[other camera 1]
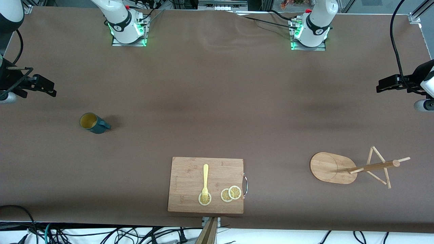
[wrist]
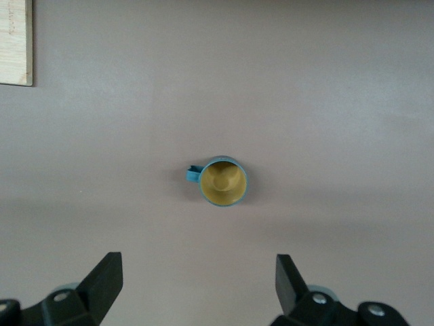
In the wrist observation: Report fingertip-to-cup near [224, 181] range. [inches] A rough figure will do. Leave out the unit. 15
